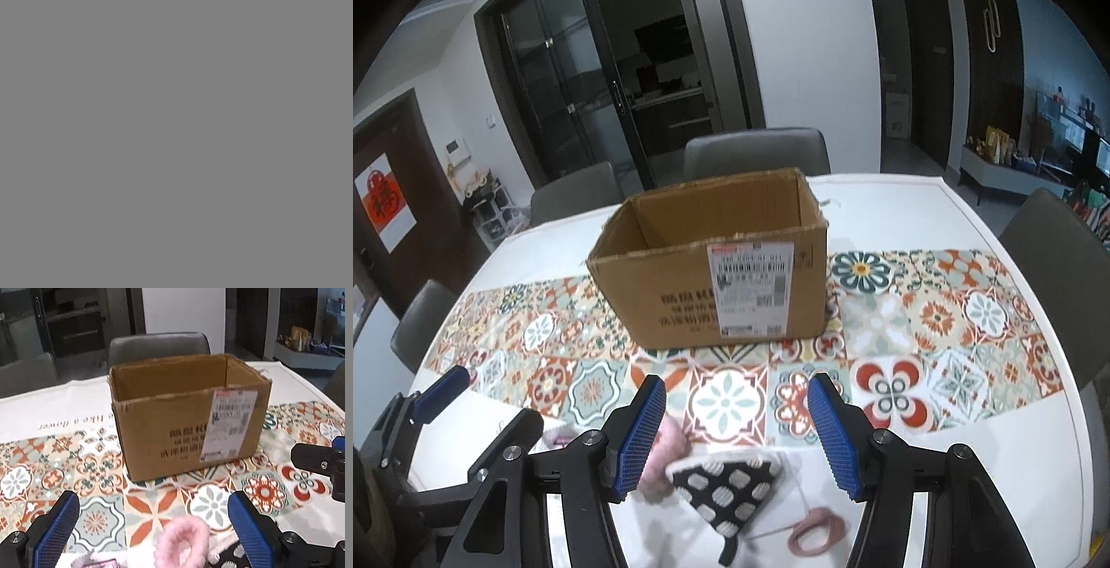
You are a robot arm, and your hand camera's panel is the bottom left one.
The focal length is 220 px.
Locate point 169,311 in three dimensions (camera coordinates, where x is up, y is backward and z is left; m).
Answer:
(0.788, -1.308, 0.004)

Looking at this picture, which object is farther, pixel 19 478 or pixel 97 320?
pixel 97 320

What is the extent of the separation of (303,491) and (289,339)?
2.460m

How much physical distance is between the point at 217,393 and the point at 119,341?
21.80 inches

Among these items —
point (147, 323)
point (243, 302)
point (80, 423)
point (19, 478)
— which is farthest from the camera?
point (243, 302)

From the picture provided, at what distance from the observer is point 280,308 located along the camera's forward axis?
2078 mm

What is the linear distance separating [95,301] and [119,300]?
2021 mm

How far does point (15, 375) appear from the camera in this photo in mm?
642

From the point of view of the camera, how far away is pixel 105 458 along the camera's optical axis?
1.274 ft

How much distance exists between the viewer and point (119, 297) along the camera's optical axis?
1321 millimetres

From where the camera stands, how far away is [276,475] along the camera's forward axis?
345 millimetres

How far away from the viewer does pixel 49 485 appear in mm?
331

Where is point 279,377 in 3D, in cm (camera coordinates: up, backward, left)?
(17.4, -66.7, -36.9)

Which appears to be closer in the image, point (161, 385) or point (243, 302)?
point (161, 385)

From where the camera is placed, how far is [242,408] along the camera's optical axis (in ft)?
0.993

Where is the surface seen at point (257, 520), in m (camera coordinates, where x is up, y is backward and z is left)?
(-0.040, -0.084, -0.038)

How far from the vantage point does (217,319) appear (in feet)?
4.579

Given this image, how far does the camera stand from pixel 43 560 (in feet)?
0.202

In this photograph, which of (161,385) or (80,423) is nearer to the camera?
(161,385)

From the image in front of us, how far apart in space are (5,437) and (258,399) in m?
0.588

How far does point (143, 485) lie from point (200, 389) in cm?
21.8

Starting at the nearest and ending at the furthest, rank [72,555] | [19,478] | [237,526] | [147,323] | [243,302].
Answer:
[237,526] → [72,555] → [19,478] → [147,323] → [243,302]

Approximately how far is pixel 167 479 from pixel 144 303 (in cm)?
128.4
